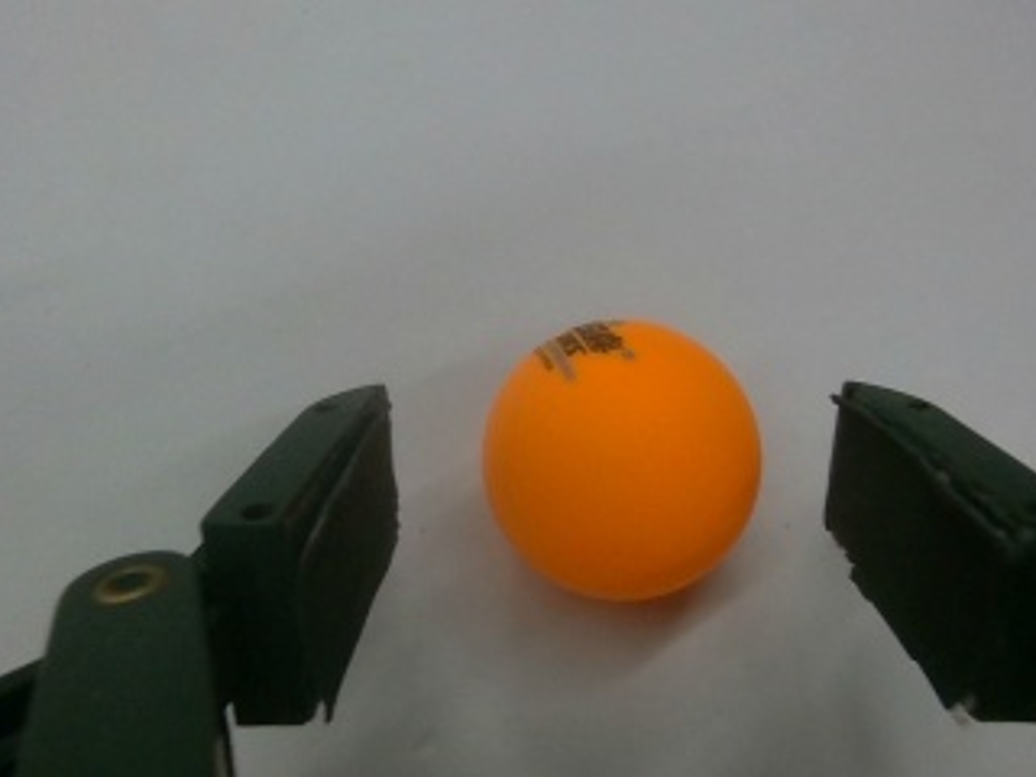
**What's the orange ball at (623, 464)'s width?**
3.7 centimetres

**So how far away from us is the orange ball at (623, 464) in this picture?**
8.8 centimetres

